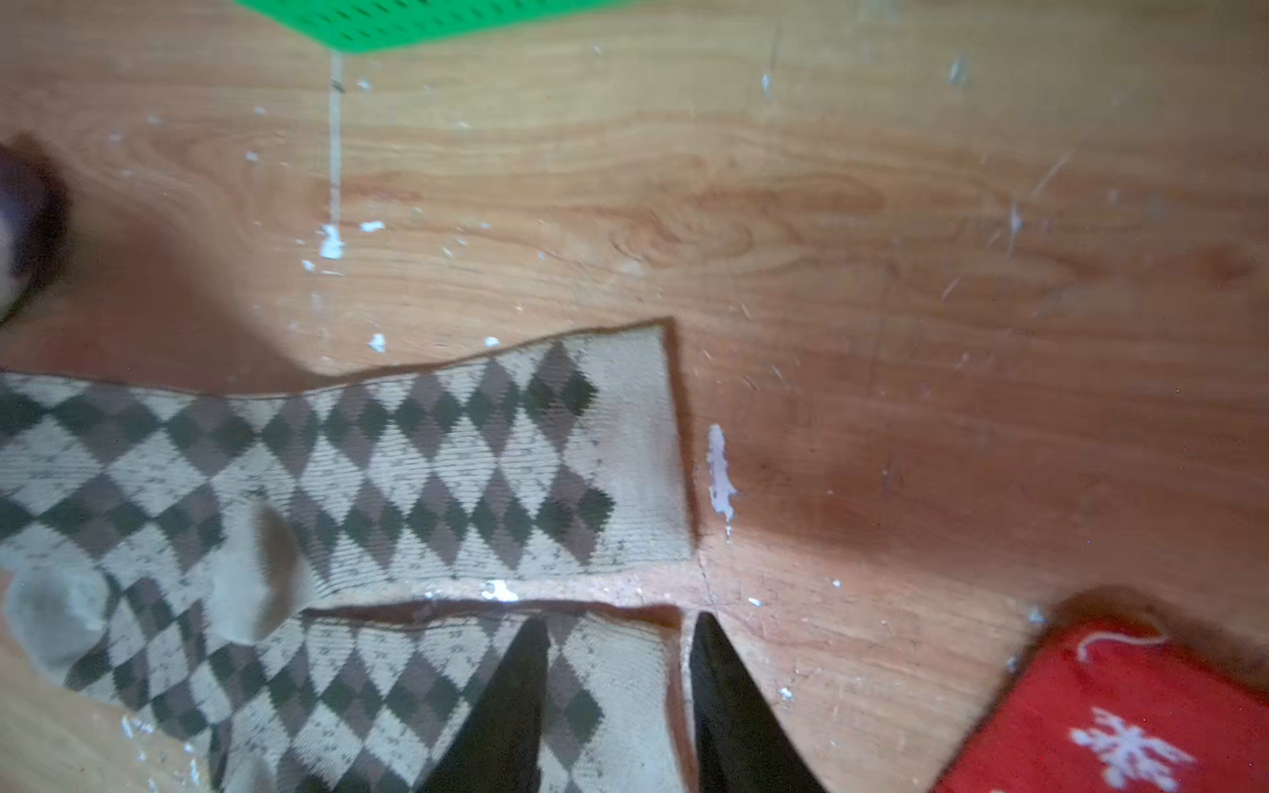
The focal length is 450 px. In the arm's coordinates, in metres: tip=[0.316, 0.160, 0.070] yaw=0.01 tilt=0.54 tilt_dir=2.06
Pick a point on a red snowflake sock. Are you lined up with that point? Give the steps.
Red snowflake sock: pixel (1117, 714)
Spot straight below the gripper: (666, 555)
Offset right in the picture ≈ 0.114 m
Offset up in the picture ≈ -0.023 m
Picture right, in the arm's axes = (cos(yaw), sin(yaw)) = (cos(0.01), sin(0.01)) = (1.000, 0.010)
Picture up, in the arm's axes = (-sin(yaw), cos(yaw)) = (-0.010, 1.000)
Move = offset right × picture right + offset up × picture up = 0.114 × (1.000, 0.010) + (-0.023) × (-0.010, 1.000) = (0.114, -0.022) m
Target = tip + move = (0.316, 0.160) + (0.114, -0.022) = (0.430, 0.138) m
Distance to move = √(0.114² + (-0.022)²) = 0.116 m
Lined up (within 0.02 m)? 0.116 ≥ 0.02, so no
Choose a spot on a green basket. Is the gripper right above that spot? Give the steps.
Green basket: pixel (354, 26)
Spot straight below the gripper: (666, 555)
Offset right in the picture ≈ -0.103 m
Offset up in the picture ≈ 0.165 m
Picture right, in the arm's axes = (cos(yaw), sin(yaw)) = (cos(0.01), sin(0.01)) = (1.000, 0.010)
Picture up, in the arm's axes = (-sin(yaw), cos(yaw)) = (-0.010, 1.000)
Move = offset right × picture right + offset up × picture up = -0.103 × (1.000, 0.010) + 0.165 × (-0.010, 1.000) = (-0.105, 0.164) m
Target = tip + move = (0.316, 0.160) + (-0.105, 0.164) = (0.211, 0.324) m
Distance to move = √((-0.105)² + 0.164²) = 0.195 m
Lined up (within 0.02 m)? 0.195 ≥ 0.02, so no
